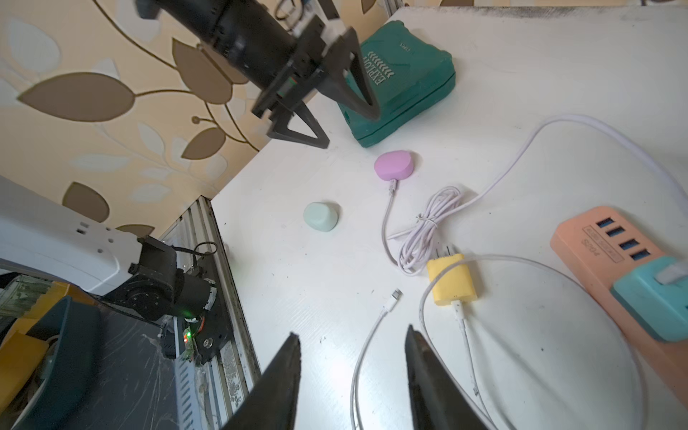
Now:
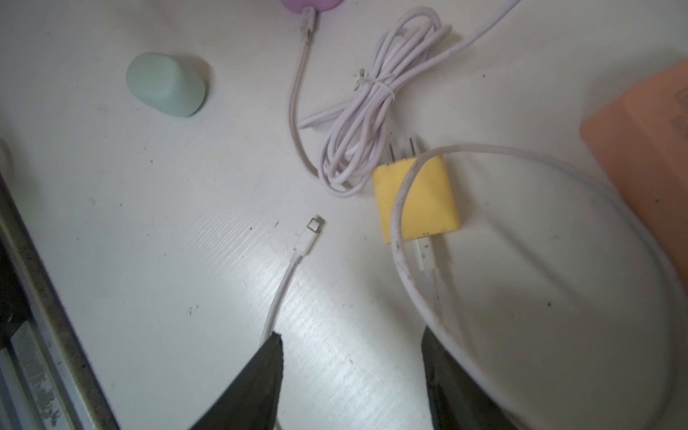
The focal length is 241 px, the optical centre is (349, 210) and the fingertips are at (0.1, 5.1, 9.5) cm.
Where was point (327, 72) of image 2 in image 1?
[402, 210]
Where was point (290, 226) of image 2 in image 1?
[380, 293]
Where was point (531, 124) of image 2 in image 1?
[519, 240]
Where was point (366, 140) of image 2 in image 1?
[422, 247]
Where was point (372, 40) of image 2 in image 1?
[426, 195]
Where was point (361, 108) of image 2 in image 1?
[419, 232]
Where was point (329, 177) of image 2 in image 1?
[403, 265]
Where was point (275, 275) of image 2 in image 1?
[371, 321]
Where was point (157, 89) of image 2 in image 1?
[317, 219]
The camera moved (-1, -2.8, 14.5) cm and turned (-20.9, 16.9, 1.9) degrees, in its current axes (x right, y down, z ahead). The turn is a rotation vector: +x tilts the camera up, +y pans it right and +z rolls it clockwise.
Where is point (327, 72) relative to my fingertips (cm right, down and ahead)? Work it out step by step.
Match in image 1: (402, 210)
Lens distortion: small, but non-square pixels can throw off triangulation
Depth by eye ~ 18.0 cm
Right of the camera ~ -1.7 cm
Down from the camera ~ -9.6 cm
From the fingertips = (right, down, depth) - fingertips = (-1.7, -9.6, 18.0) - (0.1, 5.1, 9.5) = (-1.8, -14.7, 8.5) cm
Between the fingers? no
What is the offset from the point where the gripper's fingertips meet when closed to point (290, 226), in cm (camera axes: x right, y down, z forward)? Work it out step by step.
Match in image 1: (380, 293)
Lens distortion: small, but non-square pixels can throw off triangulation
Depth by eye ~ 16.9 cm
Right of the camera = (x - centre x) * depth / focal length = (290 - 349) * 16.9 / 241 = -4.1 cm
Down from the camera = (y - centre y) * depth / focal length = (226 - 210) * 16.9 / 241 = 1.1 cm
From the fingertips = (right, down, depth) - fingertips = (-4.1, 1.1, 16.9) - (0.1, 5.1, 9.5) = (-4.2, -4.0, 7.4) cm
Between the fingers? no
